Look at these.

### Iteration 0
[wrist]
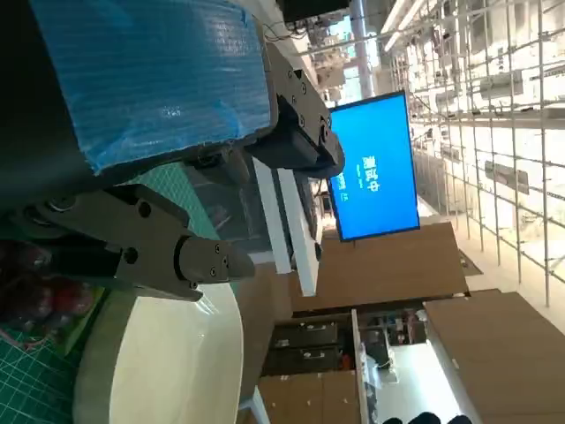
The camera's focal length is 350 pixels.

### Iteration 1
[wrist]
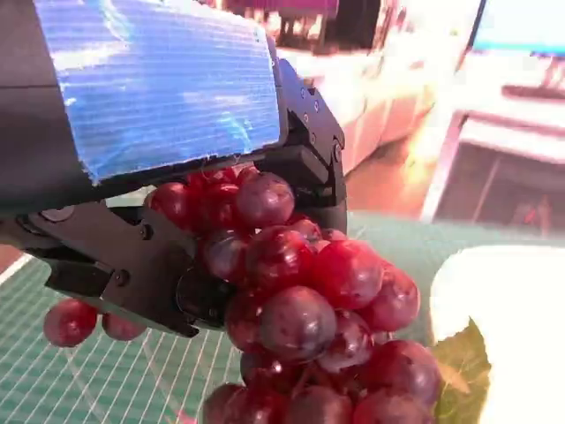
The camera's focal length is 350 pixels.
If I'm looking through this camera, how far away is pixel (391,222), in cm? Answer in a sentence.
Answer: Pixel (391,222) lies at roughly 40.3 cm from the camera.
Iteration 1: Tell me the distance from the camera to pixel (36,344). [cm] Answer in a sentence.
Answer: The camera sees pixel (36,344) at a depth of 21.7 cm.
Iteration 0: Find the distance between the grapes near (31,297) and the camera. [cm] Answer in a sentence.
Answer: The grapes near (31,297) appear at a camera distance of 19.8 cm.
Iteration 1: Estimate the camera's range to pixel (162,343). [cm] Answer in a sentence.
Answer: The depth at pixel (162,343) is 22.7 cm.
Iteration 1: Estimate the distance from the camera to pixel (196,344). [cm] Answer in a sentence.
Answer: The z-distance from the camera to pixel (196,344) is 22.8 cm.
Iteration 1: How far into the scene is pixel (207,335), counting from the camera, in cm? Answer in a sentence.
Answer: The distance between the lens and pixel (207,335) is 23.6 cm.
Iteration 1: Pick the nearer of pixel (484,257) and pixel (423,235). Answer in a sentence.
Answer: For pixel (484,257) versus pixel (423,235), closer to the camera is pixel (484,257).
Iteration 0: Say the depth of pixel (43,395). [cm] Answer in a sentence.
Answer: Seen from the camera, pixel (43,395) lies at a depth of 25.4 cm.
